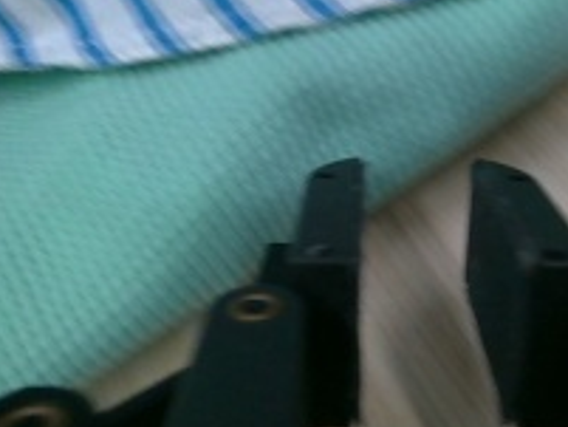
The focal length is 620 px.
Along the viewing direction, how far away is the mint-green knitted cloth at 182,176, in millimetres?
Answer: 90 mm.
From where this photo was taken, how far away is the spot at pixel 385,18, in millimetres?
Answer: 93 mm.
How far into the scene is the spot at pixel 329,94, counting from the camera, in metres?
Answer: 0.091 m.
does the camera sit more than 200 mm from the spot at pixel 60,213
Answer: No.
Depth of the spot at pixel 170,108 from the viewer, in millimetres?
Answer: 95 mm.
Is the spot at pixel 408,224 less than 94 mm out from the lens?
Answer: No.
